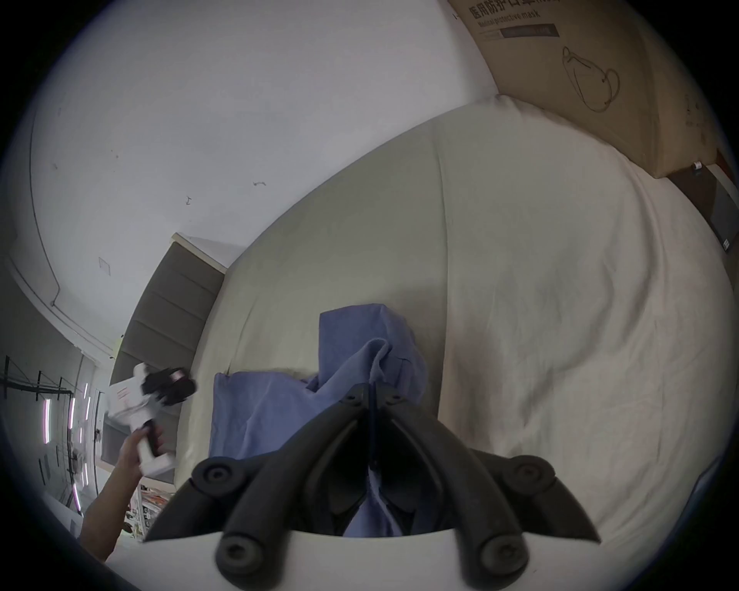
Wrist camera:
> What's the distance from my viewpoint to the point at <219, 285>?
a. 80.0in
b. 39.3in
b
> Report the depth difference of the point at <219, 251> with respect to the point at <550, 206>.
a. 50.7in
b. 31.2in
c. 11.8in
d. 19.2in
b
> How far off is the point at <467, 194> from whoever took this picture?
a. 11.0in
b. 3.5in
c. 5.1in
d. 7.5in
a
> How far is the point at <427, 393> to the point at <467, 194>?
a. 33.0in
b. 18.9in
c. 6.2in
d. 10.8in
d
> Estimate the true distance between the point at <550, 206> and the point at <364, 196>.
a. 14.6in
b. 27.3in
a
